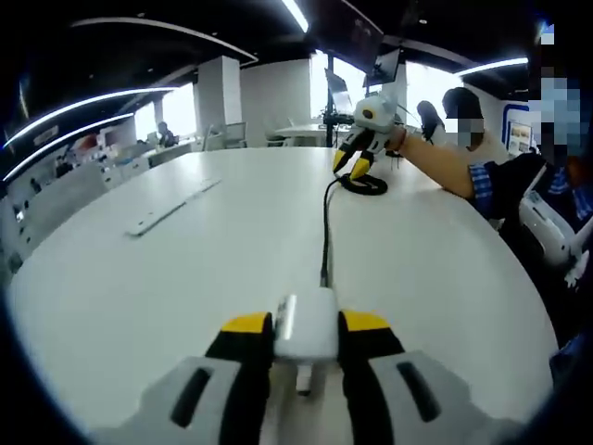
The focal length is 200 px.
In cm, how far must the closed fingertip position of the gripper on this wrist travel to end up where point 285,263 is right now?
6.4

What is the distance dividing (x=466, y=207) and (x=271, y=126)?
2472mm

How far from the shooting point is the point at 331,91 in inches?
30.74

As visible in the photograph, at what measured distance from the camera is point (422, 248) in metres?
0.195

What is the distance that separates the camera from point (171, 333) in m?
0.109

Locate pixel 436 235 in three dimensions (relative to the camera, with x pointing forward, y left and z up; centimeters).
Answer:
(21.7, -18.2, -1.8)

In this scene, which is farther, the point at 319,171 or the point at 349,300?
the point at 319,171

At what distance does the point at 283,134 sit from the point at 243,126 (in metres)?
1.490

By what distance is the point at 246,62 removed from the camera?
12.514 feet

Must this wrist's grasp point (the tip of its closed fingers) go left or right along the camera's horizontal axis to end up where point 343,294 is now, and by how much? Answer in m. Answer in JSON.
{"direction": "right", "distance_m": 0.037}

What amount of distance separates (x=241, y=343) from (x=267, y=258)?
0.406ft

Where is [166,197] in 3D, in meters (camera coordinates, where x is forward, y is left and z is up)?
(0.359, 0.302, 0.054)

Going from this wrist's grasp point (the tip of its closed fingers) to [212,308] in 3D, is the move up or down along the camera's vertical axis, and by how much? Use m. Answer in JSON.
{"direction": "down", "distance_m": 0.020}

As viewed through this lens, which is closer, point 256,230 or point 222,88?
point 256,230

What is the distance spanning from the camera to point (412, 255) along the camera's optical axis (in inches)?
7.38

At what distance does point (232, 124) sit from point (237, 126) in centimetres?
15.8

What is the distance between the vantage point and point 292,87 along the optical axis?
4119 mm

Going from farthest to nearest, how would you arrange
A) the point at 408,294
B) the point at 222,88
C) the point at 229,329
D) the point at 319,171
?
the point at 222,88
the point at 319,171
the point at 408,294
the point at 229,329

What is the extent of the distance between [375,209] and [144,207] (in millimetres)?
458

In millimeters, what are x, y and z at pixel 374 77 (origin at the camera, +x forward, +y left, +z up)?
(1391, -699, 1377)

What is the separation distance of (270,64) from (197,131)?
2.605m

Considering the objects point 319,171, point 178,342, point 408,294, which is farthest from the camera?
point 319,171

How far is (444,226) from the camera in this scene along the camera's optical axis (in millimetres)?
233

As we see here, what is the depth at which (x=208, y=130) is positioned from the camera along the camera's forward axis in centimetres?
192.7

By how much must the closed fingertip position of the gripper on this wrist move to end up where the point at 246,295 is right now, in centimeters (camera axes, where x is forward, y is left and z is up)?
(2.7, 4.4, -1.1)

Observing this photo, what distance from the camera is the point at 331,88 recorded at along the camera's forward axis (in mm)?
777

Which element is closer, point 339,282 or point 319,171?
point 339,282
